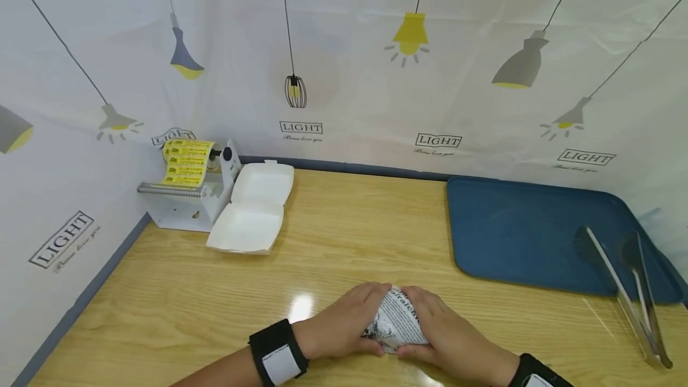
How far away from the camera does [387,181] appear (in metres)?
0.644

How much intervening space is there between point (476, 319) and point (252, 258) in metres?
0.402

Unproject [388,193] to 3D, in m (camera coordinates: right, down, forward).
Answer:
(0.105, -0.002, 0.618)

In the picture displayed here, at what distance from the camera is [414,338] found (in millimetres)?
376

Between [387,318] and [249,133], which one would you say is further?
[249,133]

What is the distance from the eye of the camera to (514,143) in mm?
543

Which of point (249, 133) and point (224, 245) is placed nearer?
point (224, 245)

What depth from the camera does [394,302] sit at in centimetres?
40.9

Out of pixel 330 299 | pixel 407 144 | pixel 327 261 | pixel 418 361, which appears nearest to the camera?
pixel 418 361

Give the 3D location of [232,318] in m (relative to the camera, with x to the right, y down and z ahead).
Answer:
(-0.178, 0.223, 0.435)

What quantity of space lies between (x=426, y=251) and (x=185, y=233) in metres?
0.481

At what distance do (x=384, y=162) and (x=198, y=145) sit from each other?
398 millimetres

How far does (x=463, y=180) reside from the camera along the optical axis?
0.639 meters

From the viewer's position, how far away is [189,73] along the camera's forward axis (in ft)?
1.529

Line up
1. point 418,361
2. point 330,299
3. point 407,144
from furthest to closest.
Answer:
point 407,144, point 330,299, point 418,361

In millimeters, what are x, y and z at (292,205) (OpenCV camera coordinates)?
(-112, 28, 592)

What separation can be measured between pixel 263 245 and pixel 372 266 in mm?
203

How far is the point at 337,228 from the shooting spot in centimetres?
55.3

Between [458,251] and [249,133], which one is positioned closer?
[458,251]

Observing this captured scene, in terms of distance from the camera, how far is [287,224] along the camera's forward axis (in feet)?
1.834

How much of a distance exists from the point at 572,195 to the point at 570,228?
0.111m

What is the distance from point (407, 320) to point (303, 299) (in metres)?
0.174

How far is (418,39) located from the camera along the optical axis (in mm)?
413
